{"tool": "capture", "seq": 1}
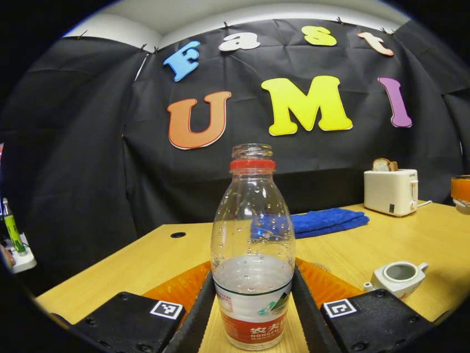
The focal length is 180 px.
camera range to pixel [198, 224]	61.4 cm
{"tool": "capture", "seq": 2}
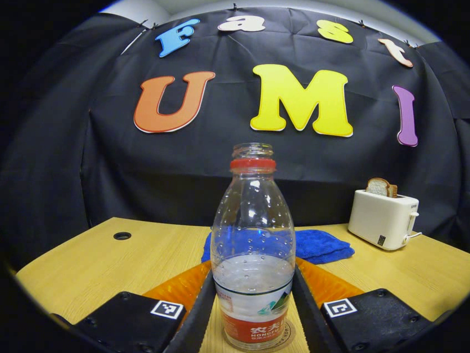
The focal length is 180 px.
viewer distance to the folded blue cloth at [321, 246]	31.2 cm
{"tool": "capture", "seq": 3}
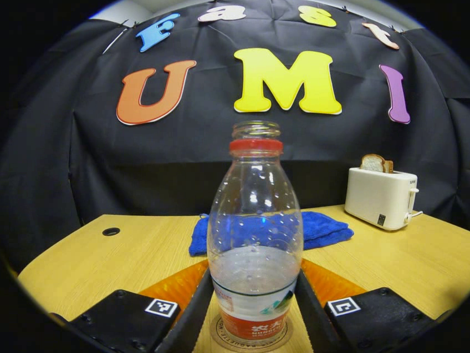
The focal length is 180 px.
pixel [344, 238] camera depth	27.8 cm
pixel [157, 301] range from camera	6.5 cm
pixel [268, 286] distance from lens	8.4 cm
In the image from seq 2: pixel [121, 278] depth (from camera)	20.6 cm
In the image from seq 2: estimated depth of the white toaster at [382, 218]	30.9 cm
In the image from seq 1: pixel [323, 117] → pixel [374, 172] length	29.4 cm
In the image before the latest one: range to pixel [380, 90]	43.9 cm
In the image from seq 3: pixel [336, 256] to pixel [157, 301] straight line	28.0 cm
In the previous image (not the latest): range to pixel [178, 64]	52.1 cm
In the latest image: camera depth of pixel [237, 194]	9.4 cm
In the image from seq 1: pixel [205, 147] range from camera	64.5 cm
